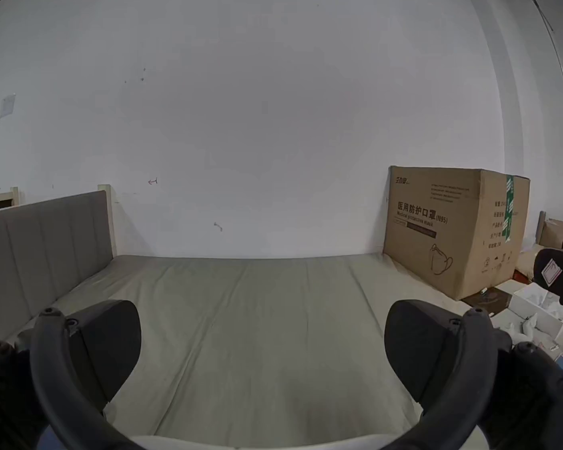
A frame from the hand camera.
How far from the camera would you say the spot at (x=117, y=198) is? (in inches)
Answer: about 38.3 inches
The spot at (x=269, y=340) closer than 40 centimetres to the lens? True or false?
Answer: false
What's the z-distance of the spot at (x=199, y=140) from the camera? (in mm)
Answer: about 977 millimetres
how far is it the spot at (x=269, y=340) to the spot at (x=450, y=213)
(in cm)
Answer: about 81.2 centimetres
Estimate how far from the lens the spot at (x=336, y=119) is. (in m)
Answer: about 1.054 metres
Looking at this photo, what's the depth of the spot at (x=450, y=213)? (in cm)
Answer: about 76.2 centimetres
